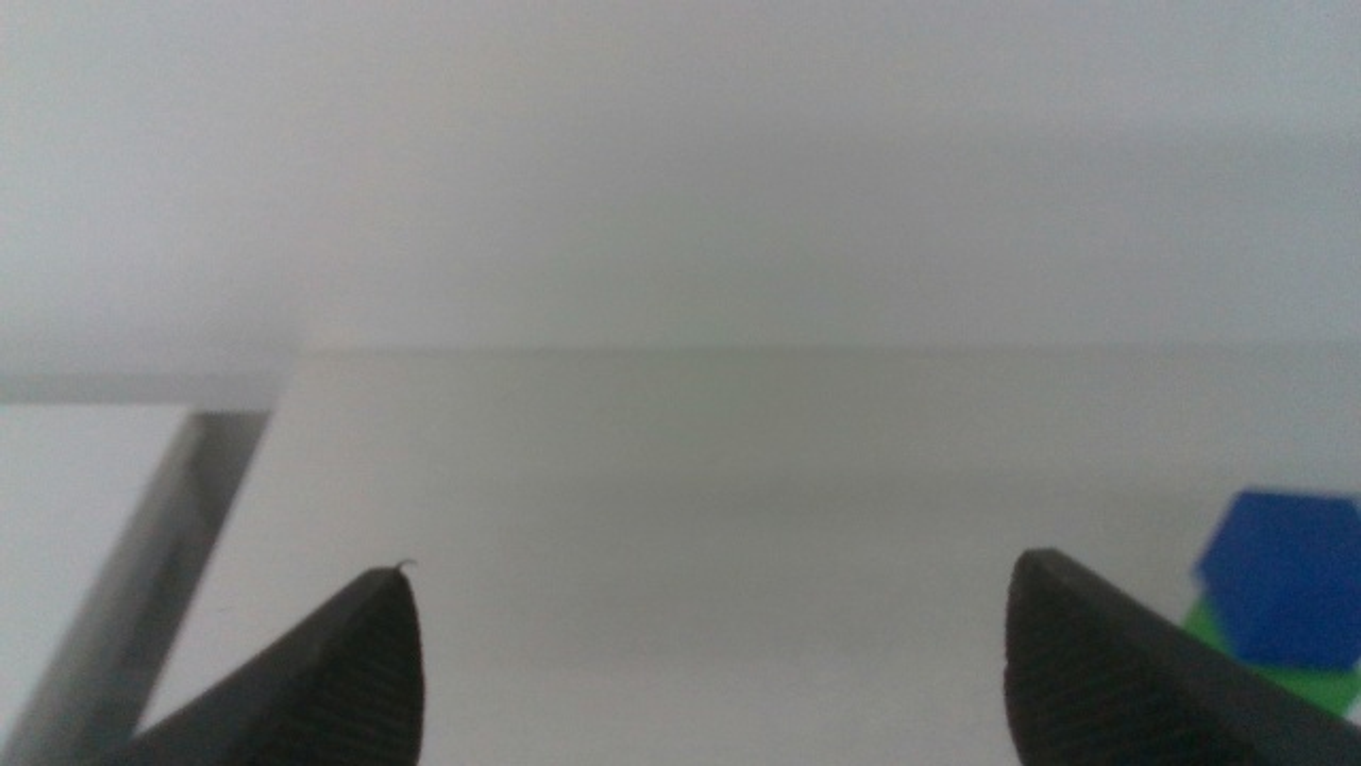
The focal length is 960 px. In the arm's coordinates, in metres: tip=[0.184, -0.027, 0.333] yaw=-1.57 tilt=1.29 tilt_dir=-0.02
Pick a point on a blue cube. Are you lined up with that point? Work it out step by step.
Blue cube: at (1283, 575)
Where the gripper would land, going straight down: below the image
Offset right in the image: about 0.236 m
Offset up in the image: about 0.165 m
Image right, in the arm's axes = (cos(yaw), sin(yaw)) = (cos(-1.57), sin(-1.57)) = (0.001, -1.000)
Image up, in the arm's axes = (-sin(yaw), cos(yaw)) = (1.000, 0.001)
Move = offset right * image right + offset up * image up = 0.236 * (0.001, -1.000) + 0.165 * (1.000, 0.001) = (0.165, -0.236) m
New position = tip + move = (0.184, -0.027) + (0.165, -0.236) = (0.349, -0.263) m
Length of the move = sqrt(0.165^2 + (-0.236)^2) = 0.288 m
Lined up (within 0.02 m)? 0.288 >= 0.02, so no
